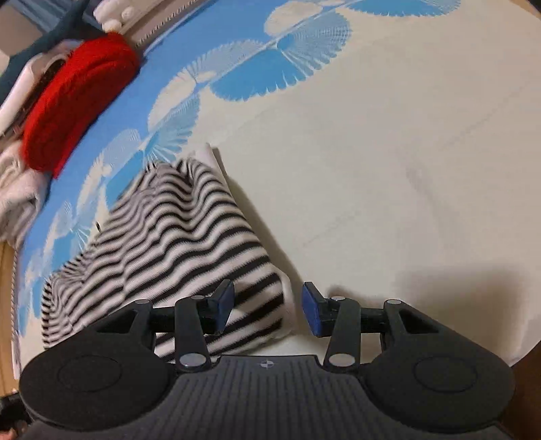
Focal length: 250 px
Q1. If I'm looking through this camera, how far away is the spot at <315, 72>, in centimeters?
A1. Estimated at 28.7 centimeters.

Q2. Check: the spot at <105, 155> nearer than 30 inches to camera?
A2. Yes

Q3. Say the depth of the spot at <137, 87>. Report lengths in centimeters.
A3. Looks like 60.0 centimeters.

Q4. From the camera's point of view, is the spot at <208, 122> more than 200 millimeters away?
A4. Yes

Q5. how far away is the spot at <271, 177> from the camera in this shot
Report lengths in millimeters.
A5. Somewhere near 261 millimeters.

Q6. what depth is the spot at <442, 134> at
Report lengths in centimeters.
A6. The spot at <442, 134> sits about 19.0 centimeters away.

